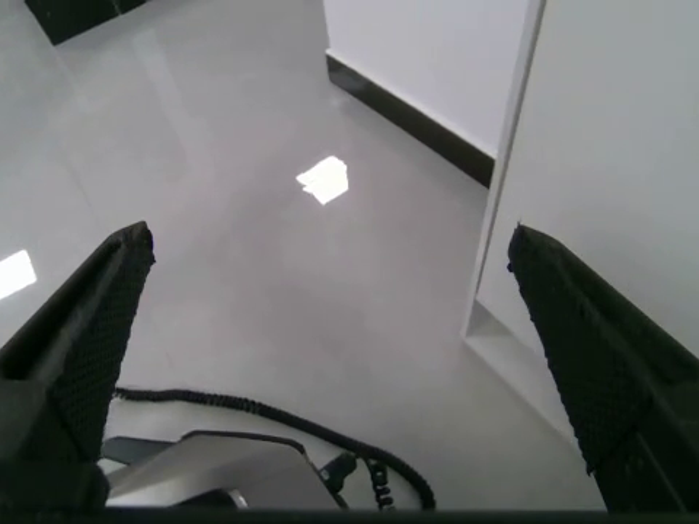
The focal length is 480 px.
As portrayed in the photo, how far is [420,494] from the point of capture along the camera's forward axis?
49.8 centimetres

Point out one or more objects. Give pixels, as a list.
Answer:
- thin black cable [299, 424]

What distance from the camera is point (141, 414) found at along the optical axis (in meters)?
0.594

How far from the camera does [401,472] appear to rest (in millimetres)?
512

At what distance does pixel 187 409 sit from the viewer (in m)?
0.586

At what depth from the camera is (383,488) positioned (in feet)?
1.645

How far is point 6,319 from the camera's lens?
26.72 inches
